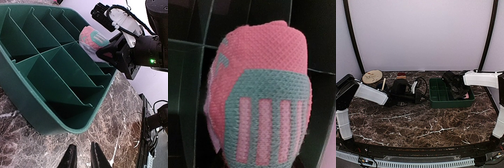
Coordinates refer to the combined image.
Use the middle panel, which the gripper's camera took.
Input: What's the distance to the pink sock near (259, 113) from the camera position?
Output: The range from the camera to the pink sock near (259, 113) is 0.057 meters.
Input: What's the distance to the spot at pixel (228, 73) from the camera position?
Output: The range from the camera to the spot at pixel (228, 73) is 0.063 meters.
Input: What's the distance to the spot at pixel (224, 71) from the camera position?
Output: The range from the camera to the spot at pixel (224, 71) is 0.064 meters.
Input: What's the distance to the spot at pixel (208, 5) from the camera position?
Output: The range from the camera to the spot at pixel (208, 5) is 0.085 meters.
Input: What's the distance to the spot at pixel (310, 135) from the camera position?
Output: The range from the camera to the spot at pixel (310, 135) is 0.157 meters.
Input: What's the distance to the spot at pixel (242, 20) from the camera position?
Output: The range from the camera to the spot at pixel (242, 20) is 0.164 meters.
